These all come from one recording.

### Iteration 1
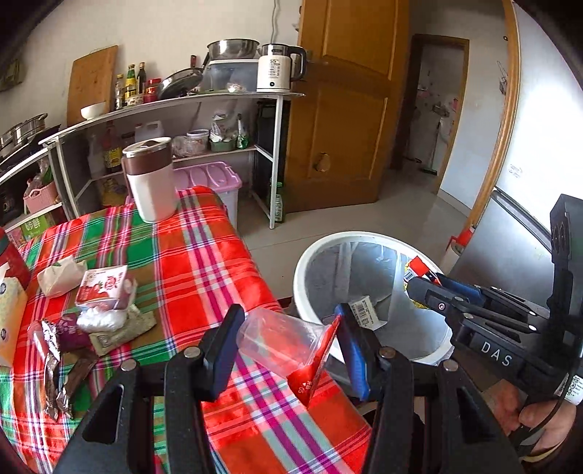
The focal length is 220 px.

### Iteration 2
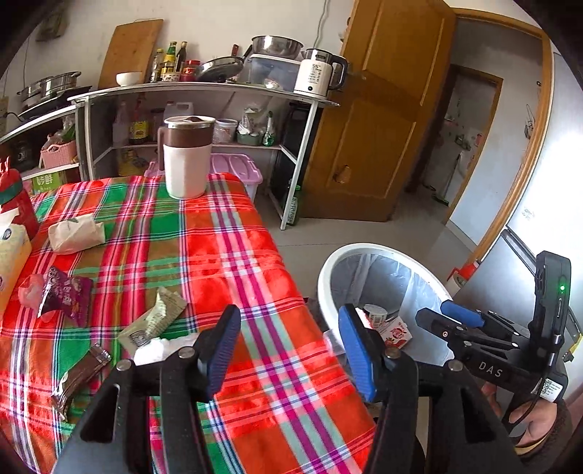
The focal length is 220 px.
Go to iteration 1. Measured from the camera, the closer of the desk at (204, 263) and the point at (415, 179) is the desk at (204, 263).
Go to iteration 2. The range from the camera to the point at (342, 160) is 119.3 centimeters.
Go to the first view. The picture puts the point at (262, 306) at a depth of 23.6 centimeters.
